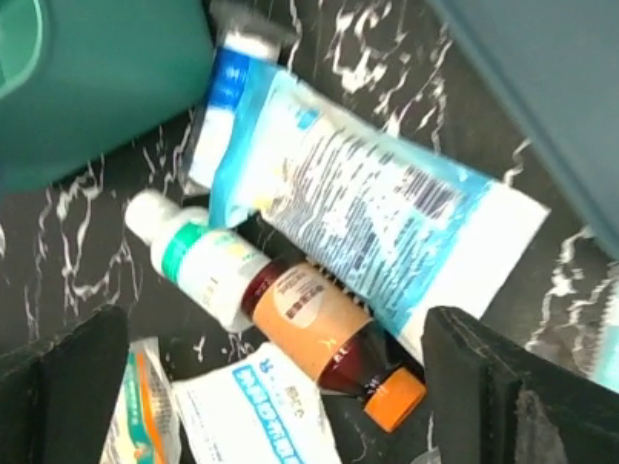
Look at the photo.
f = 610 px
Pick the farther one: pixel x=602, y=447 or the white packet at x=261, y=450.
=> The white packet at x=261, y=450 is further away.
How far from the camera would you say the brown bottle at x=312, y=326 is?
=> The camera is 292 mm from the brown bottle at x=312, y=326.
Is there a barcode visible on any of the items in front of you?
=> Yes, there is.
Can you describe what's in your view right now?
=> I see a brown bottle with an orange cap, a white bottle with a green band, a blue and white tube-like package and some packets on a dark marbled surface, with a green container in one corner and dark gripper fingers at the bottom.
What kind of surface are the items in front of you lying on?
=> A black surface with white marbling
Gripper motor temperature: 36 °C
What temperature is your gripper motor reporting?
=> My gripper motor is reporting 36 °C.
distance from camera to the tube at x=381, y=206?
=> Looks like 291 mm.
